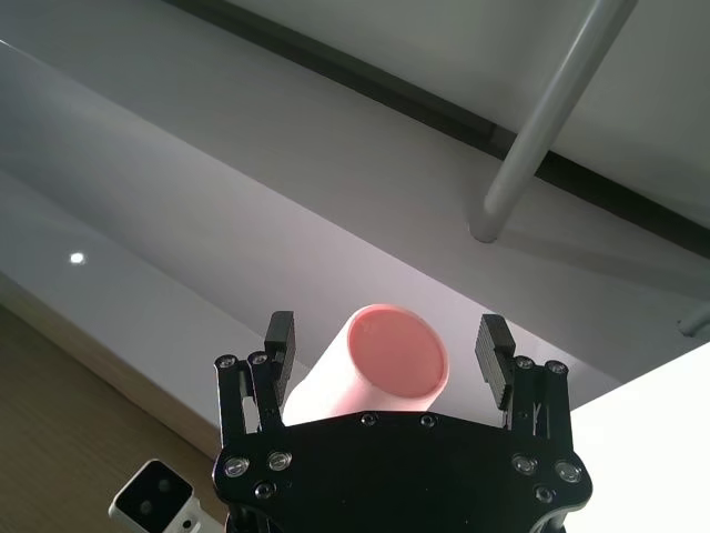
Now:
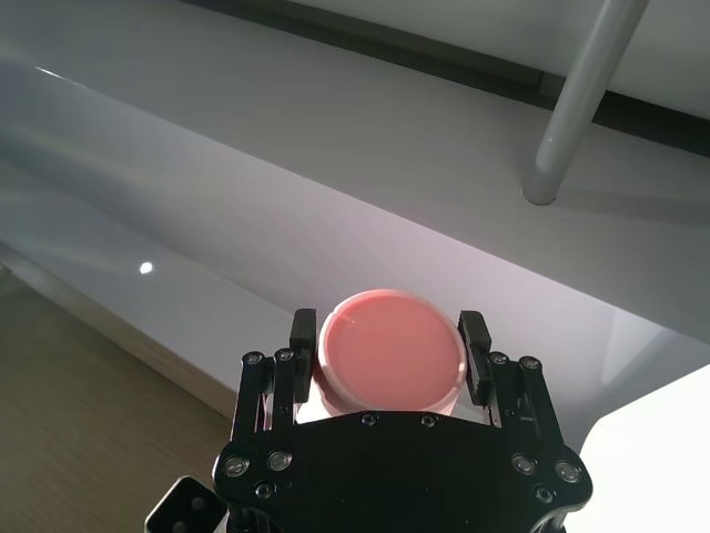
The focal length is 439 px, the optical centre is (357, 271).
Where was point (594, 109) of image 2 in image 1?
[537, 164]
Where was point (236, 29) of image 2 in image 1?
[214, 35]
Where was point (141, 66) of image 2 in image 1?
[113, 54]
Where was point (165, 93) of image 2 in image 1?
[137, 86]
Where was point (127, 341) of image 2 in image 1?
[53, 332]
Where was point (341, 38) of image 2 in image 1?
[316, 62]
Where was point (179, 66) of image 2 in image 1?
[153, 61]
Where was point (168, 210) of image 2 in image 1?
[119, 201]
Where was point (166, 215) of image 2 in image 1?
[116, 207]
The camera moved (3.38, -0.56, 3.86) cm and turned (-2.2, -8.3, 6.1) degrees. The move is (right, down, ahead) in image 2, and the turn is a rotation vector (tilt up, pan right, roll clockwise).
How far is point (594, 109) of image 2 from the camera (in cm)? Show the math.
Same point in image 1: (537, 164)
Lens distortion: small
Without the rotation = (537, 164) rotated by (2.2, 8.3, -6.1) degrees = (604, 114)
Disparity in x = 604 - 594 = 10 px
Pixels from centre = 604 - 357 = 247 px
Depth = (focal length * move right - pixels from centre * move ahead) / disparity = (439 * 3.38 - 247 * 3.86) / 10 = (1483.82 - 953.42) / 10 = 530.4 / 10 = 53.0 cm
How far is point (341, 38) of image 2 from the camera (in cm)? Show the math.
Same point in image 1: (316, 62)
Lens distortion: small
Without the rotation = (316, 62) rotated by (2.2, 8.3, -6.1) degrees = (356, 45)
Disparity in x = 356 - 341 = 15 px
Pixels from centre = 356 - 357 = -1 px
Depth = (focal length * move right - pixels from centre * move ahead) / disparity = (439 * 3.38 - (-1) * 3.86) / 15 = (1483.82 - (-3.86)) / 15 = 1487.68 / 15 = 99.2 cm
